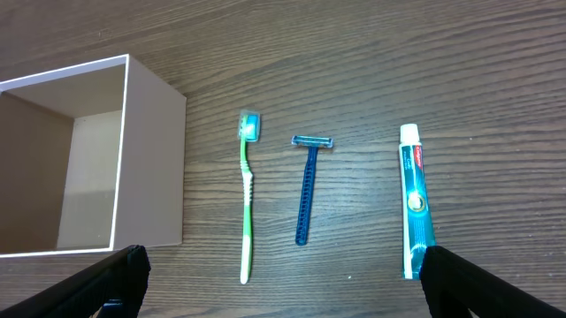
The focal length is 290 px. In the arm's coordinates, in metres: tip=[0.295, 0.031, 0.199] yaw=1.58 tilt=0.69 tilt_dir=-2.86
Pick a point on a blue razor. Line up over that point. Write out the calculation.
Blue razor: at (306, 191)
Spot straight below the gripper: (325, 238)
Offset right in the picture ≈ -0.019 m
Offset up in the picture ≈ 0.048 m
Picture right, in the arm's axes = (cos(yaw), sin(yaw)) = (cos(1.58), sin(1.58)) = (-0.009, 1.000)
Picture up, in the arm's axes = (-sin(yaw), cos(yaw)) = (-1.000, -0.009)
Move = offset right × picture right + offset up × picture up = -0.019 × (-0.009, 1.000) + 0.048 × (-1.000, -0.009) = (-0.048, -0.019) m
Goal = tip + move = (0.295, 0.031) + (-0.048, -0.019) = (0.247, 0.012) m
Length of the move = √((-0.048)² + (-0.019)²) = 0.052 m
Lined up already (within 0.02 m)? 0.052 ≥ 0.02, so no
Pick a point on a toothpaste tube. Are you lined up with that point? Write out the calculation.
Toothpaste tube: at (414, 212)
Spot straight below the gripper: (325, 238)
Offset right in the picture ≈ 0.083 m
Offset up in the picture ≈ 0.025 m
Picture right, in the arm's axes = (cos(yaw), sin(yaw)) = (cos(1.58), sin(1.58)) = (-0.009, 1.000)
Picture up, in the arm's axes = (-sin(yaw), cos(yaw)) = (-1.000, -0.009)
Move = offset right × picture right + offset up × picture up = 0.083 × (-0.009, 1.000) + 0.025 × (-1.000, -0.009) = (-0.026, 0.083) m
Goal = tip + move = (0.295, 0.031) + (-0.026, 0.083) = (0.269, 0.114) m
Length of the move = √((-0.026)² + 0.083²) = 0.087 m
Lined up (within 0.02 m)? 0.087 ≥ 0.02, so no
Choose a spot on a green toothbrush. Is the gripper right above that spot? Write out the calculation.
Green toothbrush: at (246, 199)
Spot straight below the gripper: (325, 238)
Offset right in the picture ≈ -0.085 m
Offset up in the picture ≈ 0.041 m
Picture right, in the arm's axes = (cos(yaw), sin(yaw)) = (cos(1.58), sin(1.58)) = (-0.009, 1.000)
Picture up, in the arm's axes = (-sin(yaw), cos(yaw)) = (-1.000, -0.009)
Move = offset right × picture right + offset up × picture up = -0.085 × (-0.009, 1.000) + 0.041 × (-1.000, -0.009) = (-0.040, -0.085) m
Goal = tip + move = (0.295, 0.031) + (-0.040, -0.085) = (0.255, -0.054) m
Length of the move = √((-0.040)² + (-0.085)²) = 0.094 m
Lined up (within 0.02 m)? 0.094 ≥ 0.02, so no
